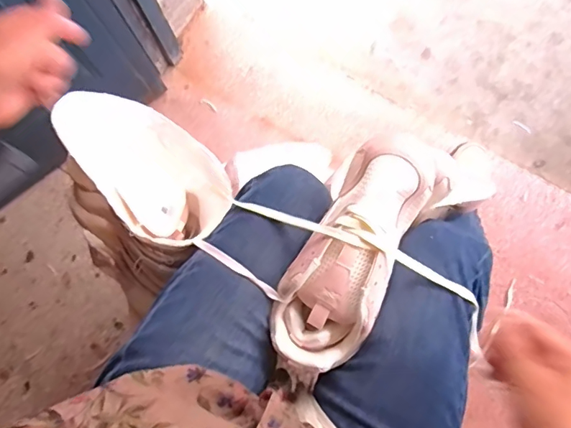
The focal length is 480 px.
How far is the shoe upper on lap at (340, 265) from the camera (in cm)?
46.9
